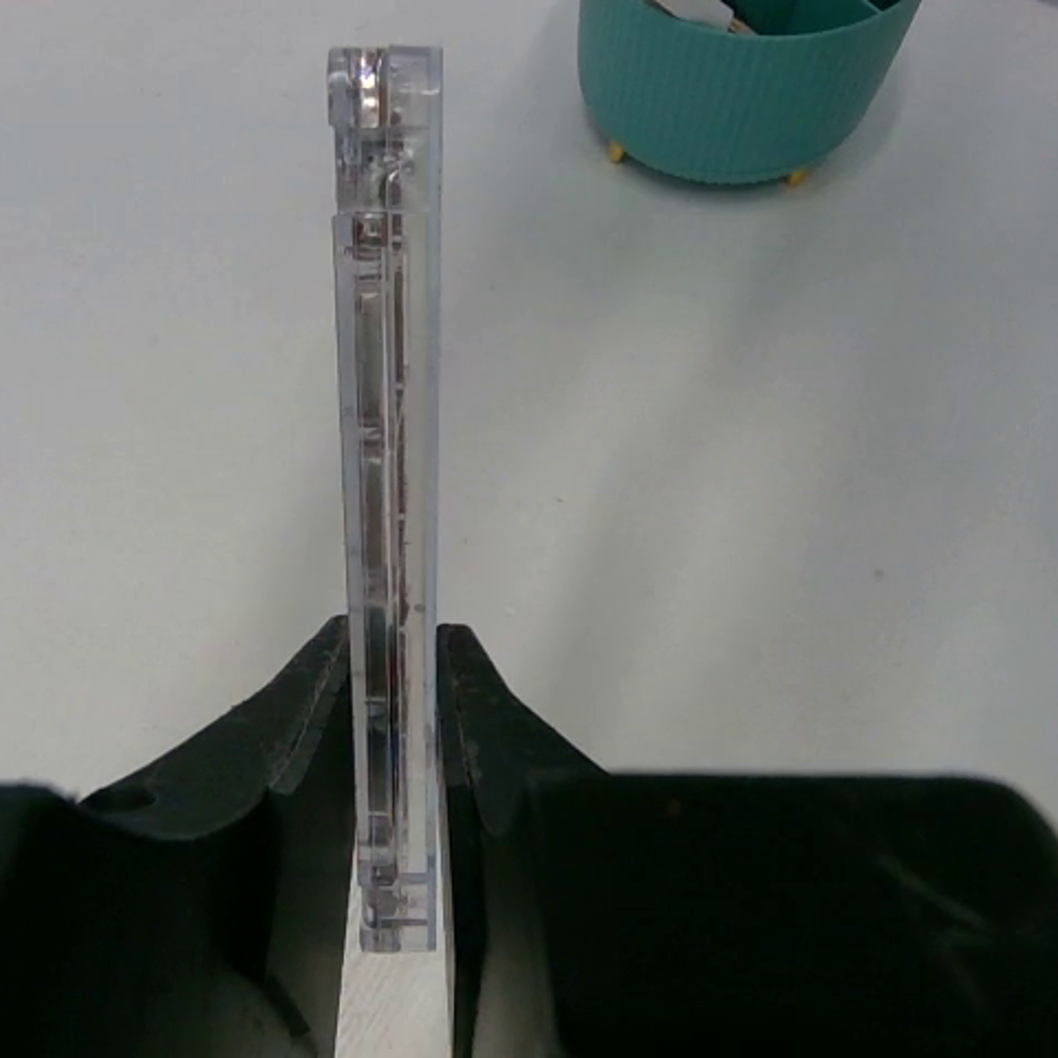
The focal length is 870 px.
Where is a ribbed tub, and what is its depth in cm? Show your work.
Location: (743, 98)
Opposite edges: (583, 93), (876, 93)
Span in the image = 876 - 583 = 293 px
Actual span ~ 13.0 cm
Distance from the camera = focal length * actual span / span in the image = 870 * 13.0 / 293 = 38.6 cm
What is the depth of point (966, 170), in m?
0.422
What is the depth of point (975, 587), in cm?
33.5
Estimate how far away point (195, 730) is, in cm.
33.0
